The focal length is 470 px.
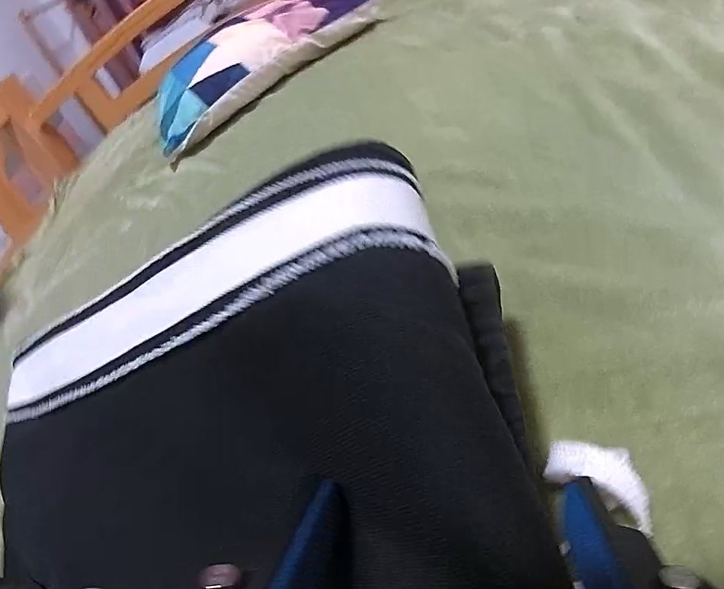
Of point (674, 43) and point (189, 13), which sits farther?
point (189, 13)

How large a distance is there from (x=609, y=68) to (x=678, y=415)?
0.929 feet

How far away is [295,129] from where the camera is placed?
0.45 m

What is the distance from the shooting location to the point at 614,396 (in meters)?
0.14

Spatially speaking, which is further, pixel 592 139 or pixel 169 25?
pixel 169 25

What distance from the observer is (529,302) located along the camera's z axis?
18.9cm

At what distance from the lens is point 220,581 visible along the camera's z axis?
0.07 meters

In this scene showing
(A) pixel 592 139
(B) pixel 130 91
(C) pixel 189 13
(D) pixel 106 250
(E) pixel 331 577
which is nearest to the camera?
(E) pixel 331 577

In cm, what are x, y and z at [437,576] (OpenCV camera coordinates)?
(1.6, 6.4, 9.3)

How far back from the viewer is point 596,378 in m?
0.15

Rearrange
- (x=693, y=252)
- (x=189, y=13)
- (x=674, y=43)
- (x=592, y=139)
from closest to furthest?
1. (x=693, y=252)
2. (x=592, y=139)
3. (x=674, y=43)
4. (x=189, y=13)

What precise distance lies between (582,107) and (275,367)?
0.26m

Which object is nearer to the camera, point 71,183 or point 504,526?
point 504,526

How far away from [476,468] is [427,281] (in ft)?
0.20

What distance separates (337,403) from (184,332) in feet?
0.26

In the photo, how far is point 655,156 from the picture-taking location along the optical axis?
0.21 meters

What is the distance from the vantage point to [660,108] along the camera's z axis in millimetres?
238

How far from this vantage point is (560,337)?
0.561 ft

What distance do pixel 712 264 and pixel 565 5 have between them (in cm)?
42.1

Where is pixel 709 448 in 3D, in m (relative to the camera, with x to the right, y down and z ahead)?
(0.111, 0.047, 0.115)

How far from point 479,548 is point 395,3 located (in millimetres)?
791

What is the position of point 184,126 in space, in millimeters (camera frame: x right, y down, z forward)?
(-232, -218, 548)

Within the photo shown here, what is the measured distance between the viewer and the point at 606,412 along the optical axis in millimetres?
143
